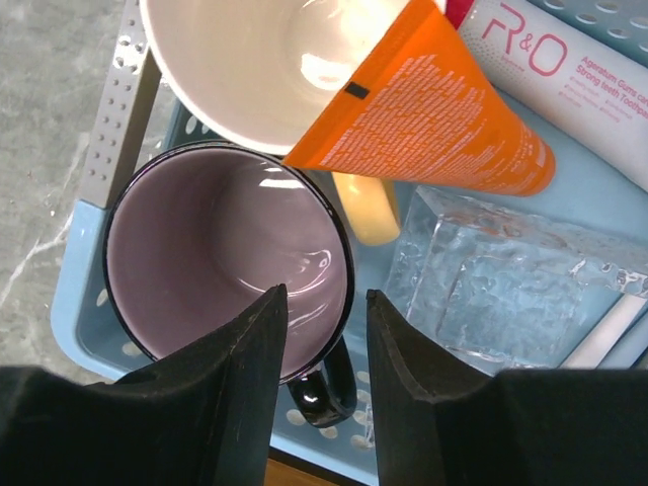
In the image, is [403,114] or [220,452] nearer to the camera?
[220,452]

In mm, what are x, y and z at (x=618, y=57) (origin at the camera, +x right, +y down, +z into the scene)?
(125, -79, 180)

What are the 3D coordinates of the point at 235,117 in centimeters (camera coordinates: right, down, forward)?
(-2.5, -3.6, 12.6)

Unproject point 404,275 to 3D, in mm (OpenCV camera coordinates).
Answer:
(43, 18, 234)

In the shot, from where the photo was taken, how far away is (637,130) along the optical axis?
18.7 cm

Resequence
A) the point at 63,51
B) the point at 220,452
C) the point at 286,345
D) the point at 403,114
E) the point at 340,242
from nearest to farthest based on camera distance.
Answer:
1. the point at 220,452
2. the point at 403,114
3. the point at 340,242
4. the point at 286,345
5. the point at 63,51

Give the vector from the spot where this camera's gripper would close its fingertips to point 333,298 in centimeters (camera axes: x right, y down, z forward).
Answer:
(0.3, 0.2, 1.1)

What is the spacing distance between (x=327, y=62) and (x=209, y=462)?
183 mm

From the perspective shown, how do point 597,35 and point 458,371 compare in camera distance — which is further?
point 597,35

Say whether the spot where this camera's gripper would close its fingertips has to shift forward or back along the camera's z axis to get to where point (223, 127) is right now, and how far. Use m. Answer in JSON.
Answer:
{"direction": "back", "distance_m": 0.026}

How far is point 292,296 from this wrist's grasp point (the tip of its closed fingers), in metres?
0.038

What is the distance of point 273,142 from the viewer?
4.83 inches

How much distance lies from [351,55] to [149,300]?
139mm

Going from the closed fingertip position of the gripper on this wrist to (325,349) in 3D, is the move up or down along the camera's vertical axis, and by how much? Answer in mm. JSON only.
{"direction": "down", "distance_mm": 19}

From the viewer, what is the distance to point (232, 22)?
0.141m

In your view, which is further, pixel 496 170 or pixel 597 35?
pixel 597 35

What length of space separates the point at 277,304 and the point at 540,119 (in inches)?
6.27

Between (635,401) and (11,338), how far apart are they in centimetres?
32.7

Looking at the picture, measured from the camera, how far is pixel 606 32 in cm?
17.7

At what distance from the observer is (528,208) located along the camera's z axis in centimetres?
21.8

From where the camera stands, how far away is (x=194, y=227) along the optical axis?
179mm

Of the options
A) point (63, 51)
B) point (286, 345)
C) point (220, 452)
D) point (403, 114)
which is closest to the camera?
point (220, 452)

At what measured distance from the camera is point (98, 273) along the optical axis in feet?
0.557

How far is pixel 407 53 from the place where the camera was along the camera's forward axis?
9.0cm

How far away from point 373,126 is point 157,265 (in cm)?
10.5

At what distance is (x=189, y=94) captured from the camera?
12.2cm

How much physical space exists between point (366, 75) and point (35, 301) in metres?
0.259
